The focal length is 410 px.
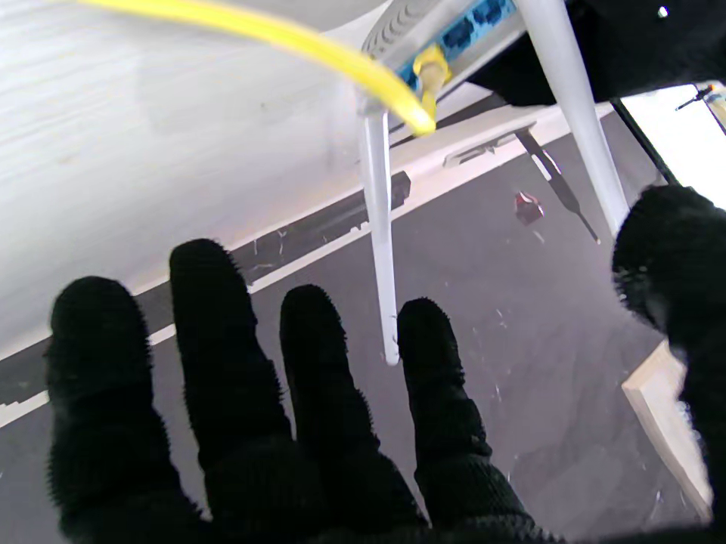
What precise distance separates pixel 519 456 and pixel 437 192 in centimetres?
42.2

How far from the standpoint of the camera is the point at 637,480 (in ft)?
2.122

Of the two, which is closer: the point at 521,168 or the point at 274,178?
the point at 274,178

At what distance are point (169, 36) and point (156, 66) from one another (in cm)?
1.8

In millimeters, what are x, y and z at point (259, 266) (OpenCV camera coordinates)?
(-134, -7, 551)

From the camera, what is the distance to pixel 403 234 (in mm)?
626

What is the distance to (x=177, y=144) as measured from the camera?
27.1cm

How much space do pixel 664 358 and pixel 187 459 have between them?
80.3cm

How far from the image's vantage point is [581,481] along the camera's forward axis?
2.016ft

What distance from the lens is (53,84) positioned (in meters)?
0.174

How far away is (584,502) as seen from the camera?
1.988 ft

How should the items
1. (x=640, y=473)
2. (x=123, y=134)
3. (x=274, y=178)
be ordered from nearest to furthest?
(x=123, y=134) < (x=274, y=178) < (x=640, y=473)

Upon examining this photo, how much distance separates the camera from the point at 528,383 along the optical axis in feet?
2.064

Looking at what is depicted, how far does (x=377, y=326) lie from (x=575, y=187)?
504 millimetres

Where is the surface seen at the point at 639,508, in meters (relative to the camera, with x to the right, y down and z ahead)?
(0.445, 0.382, 0.633)

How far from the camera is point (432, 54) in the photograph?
16.2cm

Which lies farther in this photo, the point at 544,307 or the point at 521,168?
the point at 521,168

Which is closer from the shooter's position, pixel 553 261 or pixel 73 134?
pixel 73 134

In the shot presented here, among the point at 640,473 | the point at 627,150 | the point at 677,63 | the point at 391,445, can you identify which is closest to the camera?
the point at 677,63

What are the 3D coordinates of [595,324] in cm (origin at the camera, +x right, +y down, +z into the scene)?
(41.1, 9.3, 70.5)

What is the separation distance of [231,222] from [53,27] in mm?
332

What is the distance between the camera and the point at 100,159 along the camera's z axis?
237 millimetres

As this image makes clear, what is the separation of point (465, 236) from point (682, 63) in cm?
51.9
